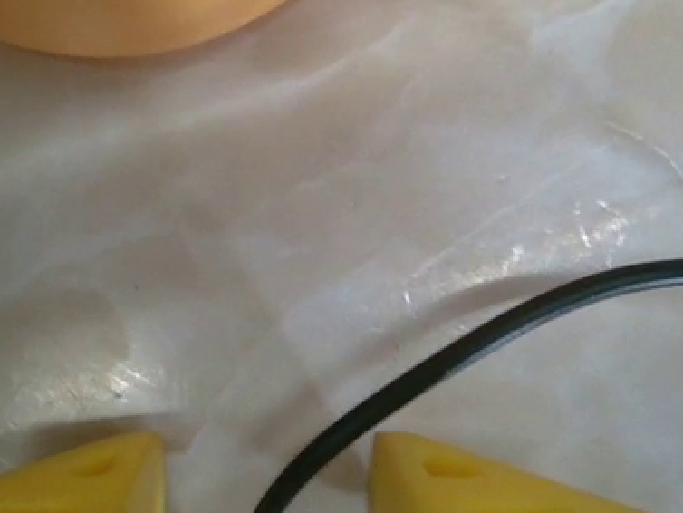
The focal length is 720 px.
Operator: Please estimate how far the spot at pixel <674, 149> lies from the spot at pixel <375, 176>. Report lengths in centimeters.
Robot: About 4.4 cm.
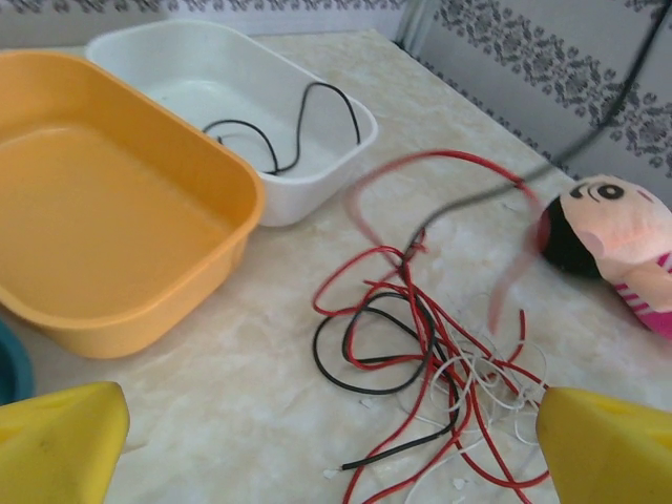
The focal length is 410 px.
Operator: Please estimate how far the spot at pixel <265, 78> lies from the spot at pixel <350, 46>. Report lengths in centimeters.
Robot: About 26.4 cm.
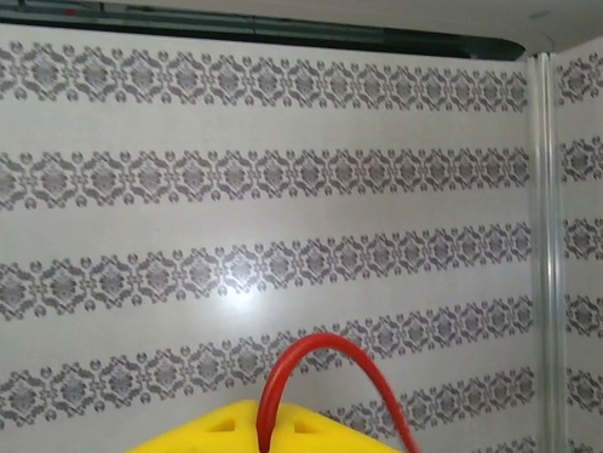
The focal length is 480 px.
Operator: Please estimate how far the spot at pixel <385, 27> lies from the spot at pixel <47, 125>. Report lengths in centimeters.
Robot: About 322.7 cm.
